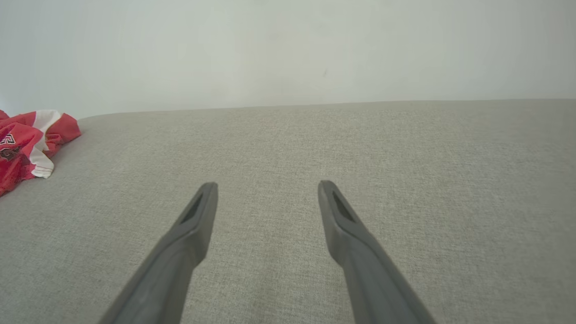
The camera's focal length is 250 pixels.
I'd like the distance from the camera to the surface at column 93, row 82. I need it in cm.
Depth: 68 centimeters.
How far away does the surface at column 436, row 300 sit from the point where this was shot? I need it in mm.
The depth is 149 millimeters.
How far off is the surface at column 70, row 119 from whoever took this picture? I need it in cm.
43 centimeters from the camera.
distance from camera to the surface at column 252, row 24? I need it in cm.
Close to 51 centimeters.
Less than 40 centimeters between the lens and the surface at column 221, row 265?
Yes.
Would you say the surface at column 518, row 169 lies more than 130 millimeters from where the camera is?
Yes.
